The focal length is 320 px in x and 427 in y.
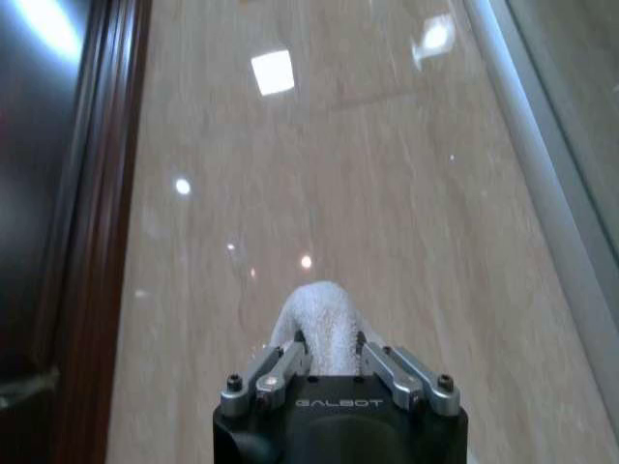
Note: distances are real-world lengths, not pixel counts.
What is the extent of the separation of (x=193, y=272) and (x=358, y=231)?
20.4cm

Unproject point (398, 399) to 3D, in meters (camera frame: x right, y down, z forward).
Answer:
(0.032, 0.047, 0.118)

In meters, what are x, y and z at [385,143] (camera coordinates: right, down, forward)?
(0.094, -0.088, 0.407)

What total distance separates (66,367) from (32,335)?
43 mm

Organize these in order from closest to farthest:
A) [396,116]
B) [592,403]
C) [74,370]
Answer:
[592,403], [74,370], [396,116]

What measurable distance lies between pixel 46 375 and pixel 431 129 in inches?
19.26

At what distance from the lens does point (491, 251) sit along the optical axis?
0.349m

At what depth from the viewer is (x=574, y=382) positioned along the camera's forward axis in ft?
0.989

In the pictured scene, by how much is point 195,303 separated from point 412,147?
305 mm

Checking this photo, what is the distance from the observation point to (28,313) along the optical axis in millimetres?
332

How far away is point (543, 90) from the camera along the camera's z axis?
36.9cm

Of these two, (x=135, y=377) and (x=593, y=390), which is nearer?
(x=593, y=390)

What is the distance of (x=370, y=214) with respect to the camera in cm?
38.0

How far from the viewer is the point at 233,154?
16.88 inches

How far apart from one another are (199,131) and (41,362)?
0.274 meters

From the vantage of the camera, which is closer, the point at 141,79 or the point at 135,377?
the point at 135,377

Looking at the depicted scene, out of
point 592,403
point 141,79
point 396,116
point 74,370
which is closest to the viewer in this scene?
point 592,403

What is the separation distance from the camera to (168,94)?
476 mm

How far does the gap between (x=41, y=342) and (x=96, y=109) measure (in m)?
0.234

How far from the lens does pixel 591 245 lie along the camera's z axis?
312 millimetres

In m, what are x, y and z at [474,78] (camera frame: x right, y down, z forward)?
(0.217, -0.156, 0.419)

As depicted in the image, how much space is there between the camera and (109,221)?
0.386 meters

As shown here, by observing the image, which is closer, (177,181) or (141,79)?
(177,181)
